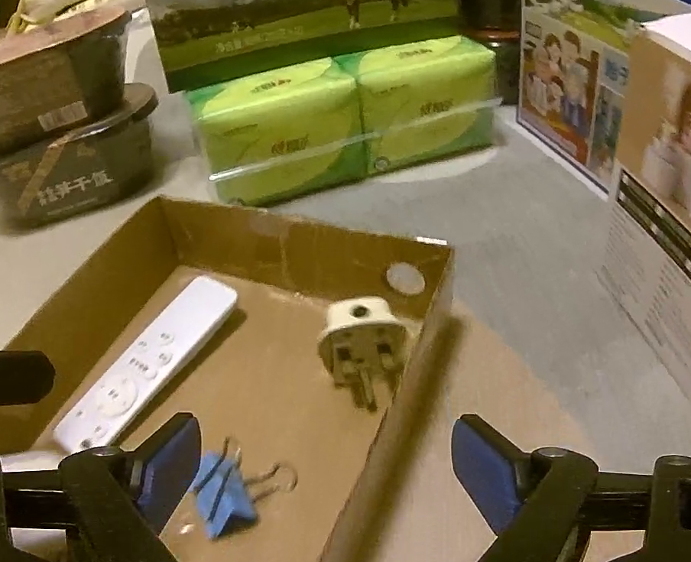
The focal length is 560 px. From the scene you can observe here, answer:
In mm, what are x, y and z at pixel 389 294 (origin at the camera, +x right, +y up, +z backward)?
(28, -9, -359)

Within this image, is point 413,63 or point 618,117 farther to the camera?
point 413,63

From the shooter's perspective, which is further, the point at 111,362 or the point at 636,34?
the point at 111,362

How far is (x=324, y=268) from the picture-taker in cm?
36.5

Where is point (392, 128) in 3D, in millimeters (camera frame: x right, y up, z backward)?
(40, 128, -468)

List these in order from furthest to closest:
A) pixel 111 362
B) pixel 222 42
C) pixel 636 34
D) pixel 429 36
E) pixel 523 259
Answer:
pixel 429 36
pixel 222 42
pixel 523 259
pixel 111 362
pixel 636 34

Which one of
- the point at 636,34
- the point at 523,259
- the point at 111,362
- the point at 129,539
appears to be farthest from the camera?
the point at 523,259

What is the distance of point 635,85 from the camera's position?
283 mm

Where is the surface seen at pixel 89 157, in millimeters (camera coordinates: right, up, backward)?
(-229, 112, -469)

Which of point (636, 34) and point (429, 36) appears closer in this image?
point (636, 34)

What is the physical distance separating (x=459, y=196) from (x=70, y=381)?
1.082ft

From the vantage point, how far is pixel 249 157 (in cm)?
43.7

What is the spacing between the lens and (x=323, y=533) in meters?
0.261

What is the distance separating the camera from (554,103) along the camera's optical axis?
0.482 metres

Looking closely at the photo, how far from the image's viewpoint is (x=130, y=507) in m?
0.074

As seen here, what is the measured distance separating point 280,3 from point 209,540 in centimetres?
39.9

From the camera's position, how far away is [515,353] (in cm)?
33.7

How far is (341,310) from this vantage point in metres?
0.305

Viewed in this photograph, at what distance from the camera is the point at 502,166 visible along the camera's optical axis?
495 millimetres

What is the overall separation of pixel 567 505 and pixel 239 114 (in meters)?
0.393

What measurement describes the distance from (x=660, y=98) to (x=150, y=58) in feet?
1.540

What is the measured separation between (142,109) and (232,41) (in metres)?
0.107

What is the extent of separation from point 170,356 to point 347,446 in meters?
0.121
